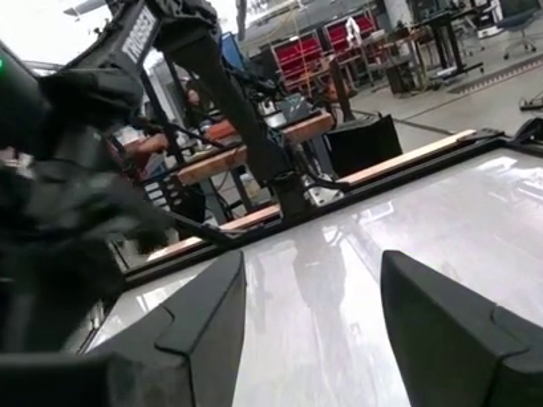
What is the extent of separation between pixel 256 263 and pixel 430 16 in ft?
17.03

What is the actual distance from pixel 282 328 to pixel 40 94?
32.3 centimetres

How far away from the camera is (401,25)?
5.03m

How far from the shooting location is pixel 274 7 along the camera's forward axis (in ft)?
15.69

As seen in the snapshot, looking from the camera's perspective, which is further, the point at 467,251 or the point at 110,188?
the point at 467,251

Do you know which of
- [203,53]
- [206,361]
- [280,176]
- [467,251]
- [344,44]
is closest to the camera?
[206,361]

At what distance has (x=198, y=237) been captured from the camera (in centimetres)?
79.9

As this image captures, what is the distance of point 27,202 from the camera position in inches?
9.91

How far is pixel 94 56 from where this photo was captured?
1.190 feet

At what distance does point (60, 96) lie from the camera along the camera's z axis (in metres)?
0.30

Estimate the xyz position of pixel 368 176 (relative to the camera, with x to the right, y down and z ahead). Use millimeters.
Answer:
(182, -50, 810)

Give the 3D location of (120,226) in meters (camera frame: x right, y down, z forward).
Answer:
(-0.085, 0.013, 0.243)

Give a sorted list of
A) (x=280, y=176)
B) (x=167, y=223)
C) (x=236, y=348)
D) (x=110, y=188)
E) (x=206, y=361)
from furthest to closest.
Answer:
(x=280, y=176), (x=167, y=223), (x=110, y=188), (x=236, y=348), (x=206, y=361)

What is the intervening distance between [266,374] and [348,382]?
0.09m

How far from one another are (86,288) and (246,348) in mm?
247

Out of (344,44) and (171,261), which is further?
(344,44)

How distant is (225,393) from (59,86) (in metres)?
0.28

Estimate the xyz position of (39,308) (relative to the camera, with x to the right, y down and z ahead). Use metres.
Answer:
(-0.124, 0.056, 0.227)

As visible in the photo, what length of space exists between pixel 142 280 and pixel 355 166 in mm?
2015

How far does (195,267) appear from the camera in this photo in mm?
753

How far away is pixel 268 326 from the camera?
1.577 feet

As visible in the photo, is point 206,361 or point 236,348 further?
point 236,348

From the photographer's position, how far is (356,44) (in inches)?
197.70
